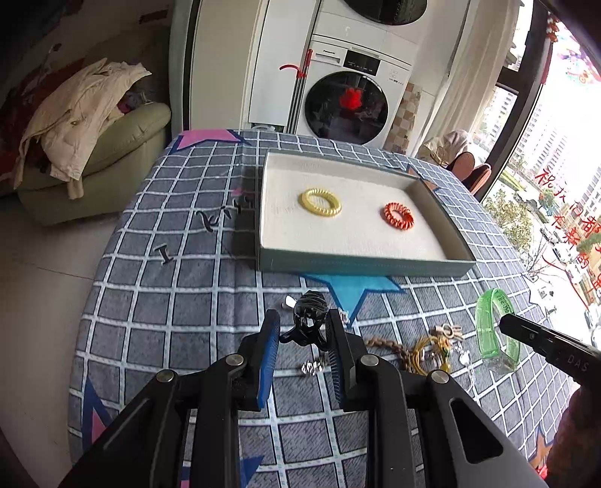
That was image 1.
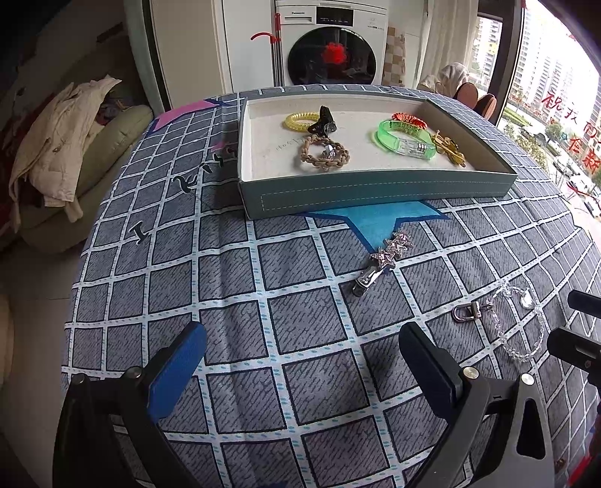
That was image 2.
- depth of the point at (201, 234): 16.1 cm
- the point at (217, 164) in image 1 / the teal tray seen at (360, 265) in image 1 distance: 28.3 cm
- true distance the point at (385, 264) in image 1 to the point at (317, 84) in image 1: 121.6 cm
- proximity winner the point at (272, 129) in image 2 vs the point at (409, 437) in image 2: The point at (409, 437) in image 2
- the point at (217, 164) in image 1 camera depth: 34.6 cm
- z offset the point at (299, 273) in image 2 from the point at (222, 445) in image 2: 5.7 cm
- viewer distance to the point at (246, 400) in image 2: 10.0 cm
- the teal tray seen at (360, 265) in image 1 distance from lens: 22.9 cm
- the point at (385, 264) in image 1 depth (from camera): 23.4 cm
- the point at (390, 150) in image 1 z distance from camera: 137.8 cm
